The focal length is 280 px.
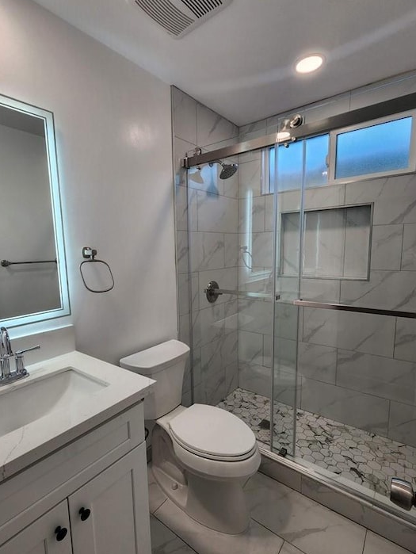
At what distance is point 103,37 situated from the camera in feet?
4.52

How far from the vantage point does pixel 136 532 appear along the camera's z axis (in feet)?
3.34

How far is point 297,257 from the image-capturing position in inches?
80.9

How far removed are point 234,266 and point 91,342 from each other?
1259 mm

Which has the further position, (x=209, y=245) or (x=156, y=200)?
(x=209, y=245)

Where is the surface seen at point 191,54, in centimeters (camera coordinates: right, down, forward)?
(-9, -118, 152)

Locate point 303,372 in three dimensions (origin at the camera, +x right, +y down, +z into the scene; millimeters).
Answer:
(757, 766, 2302)

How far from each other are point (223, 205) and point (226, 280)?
60cm

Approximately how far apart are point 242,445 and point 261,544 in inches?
19.4

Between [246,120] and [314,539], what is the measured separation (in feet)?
9.01

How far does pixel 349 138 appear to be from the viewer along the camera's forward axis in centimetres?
195

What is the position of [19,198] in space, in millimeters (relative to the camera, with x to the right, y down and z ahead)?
(-812, -336, 1179)

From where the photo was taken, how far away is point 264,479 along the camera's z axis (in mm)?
1755

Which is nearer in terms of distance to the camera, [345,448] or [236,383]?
[345,448]

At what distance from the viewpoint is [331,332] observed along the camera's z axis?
2220mm

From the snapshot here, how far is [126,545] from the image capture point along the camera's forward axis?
3.21ft

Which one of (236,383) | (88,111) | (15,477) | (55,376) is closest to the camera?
(15,477)

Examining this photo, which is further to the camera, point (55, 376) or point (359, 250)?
point (359, 250)

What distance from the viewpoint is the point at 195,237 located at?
2.10 metres

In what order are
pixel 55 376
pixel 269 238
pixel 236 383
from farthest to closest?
pixel 236 383 → pixel 269 238 → pixel 55 376

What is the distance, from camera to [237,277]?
2.28 m

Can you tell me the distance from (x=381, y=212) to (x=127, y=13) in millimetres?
1826

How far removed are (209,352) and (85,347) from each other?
3.65 ft
